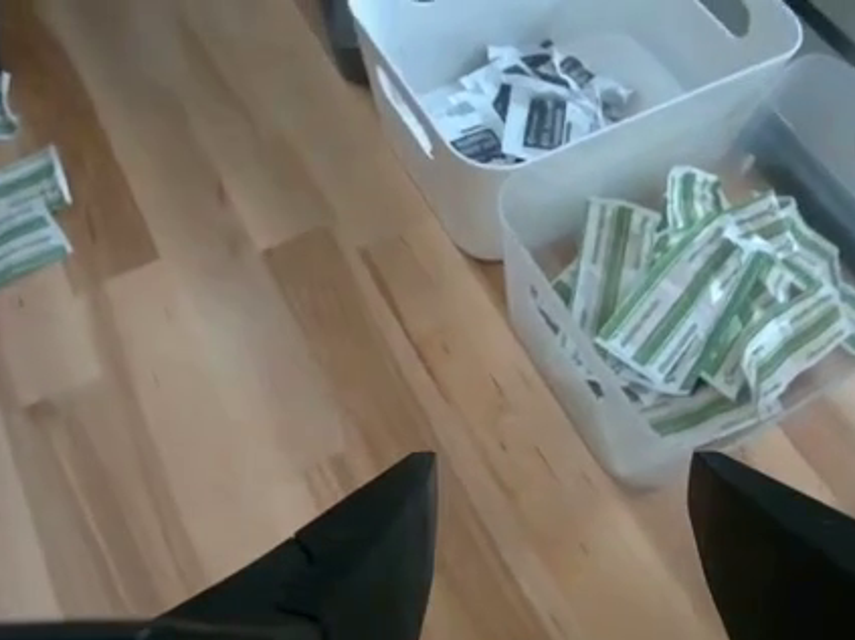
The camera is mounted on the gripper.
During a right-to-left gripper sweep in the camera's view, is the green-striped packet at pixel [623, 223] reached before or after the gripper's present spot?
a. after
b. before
b. before
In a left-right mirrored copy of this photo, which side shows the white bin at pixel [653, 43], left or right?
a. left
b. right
a. left
